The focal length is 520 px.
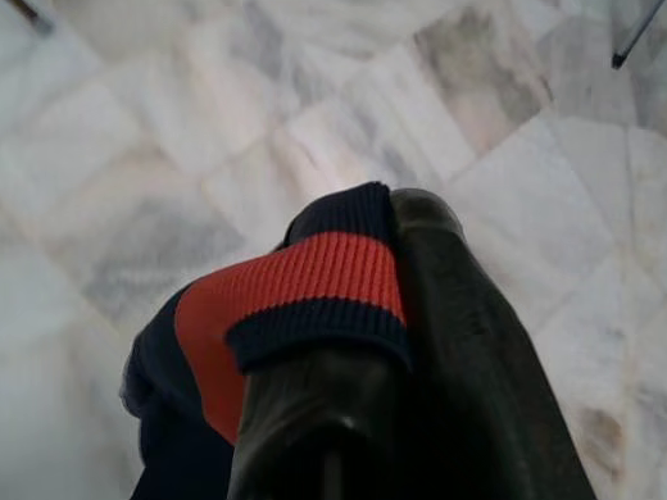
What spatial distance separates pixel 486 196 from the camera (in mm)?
1051

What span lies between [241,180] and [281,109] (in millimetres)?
171

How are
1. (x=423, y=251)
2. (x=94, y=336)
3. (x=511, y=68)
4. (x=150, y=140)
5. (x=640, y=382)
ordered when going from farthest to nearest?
(x=511, y=68) → (x=640, y=382) → (x=150, y=140) → (x=94, y=336) → (x=423, y=251)

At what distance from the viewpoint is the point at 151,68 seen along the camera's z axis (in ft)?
3.042

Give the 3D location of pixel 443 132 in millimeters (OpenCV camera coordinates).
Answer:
(228, -244, 1072)

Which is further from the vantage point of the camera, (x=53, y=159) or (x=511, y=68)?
(x=511, y=68)

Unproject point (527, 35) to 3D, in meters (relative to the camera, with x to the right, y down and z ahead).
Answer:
(0.473, -0.524, 1.247)

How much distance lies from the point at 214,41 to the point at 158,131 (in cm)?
22.6

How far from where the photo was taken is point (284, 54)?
3.338 ft

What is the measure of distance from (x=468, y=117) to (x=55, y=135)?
80.2 cm

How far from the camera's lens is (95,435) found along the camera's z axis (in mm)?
736

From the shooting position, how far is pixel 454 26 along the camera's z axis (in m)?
1.183

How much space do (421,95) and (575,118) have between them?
15.56 inches

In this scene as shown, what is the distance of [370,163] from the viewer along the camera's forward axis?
0.998 m

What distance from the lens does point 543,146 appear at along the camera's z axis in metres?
1.143

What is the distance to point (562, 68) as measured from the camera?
4.083 ft

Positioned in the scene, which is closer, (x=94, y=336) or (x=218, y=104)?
(x=94, y=336)

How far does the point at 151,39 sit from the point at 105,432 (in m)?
0.683

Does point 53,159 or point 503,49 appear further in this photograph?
point 503,49

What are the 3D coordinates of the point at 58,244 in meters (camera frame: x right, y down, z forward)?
(-0.425, -0.009, 0.793)

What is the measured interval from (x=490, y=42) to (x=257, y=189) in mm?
692

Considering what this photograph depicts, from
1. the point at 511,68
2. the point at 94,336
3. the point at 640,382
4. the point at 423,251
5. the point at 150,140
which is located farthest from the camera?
the point at 511,68

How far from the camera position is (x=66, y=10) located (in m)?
0.914
